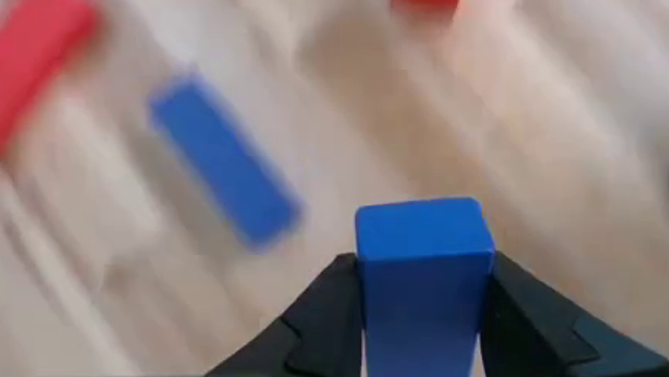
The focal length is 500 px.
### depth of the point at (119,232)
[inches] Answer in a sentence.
That's 8.6 in.

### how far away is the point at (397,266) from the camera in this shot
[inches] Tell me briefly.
Close to 3.5 in.

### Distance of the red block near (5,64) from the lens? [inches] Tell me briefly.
Close to 8.5 in.

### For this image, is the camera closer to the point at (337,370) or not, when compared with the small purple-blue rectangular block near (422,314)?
yes

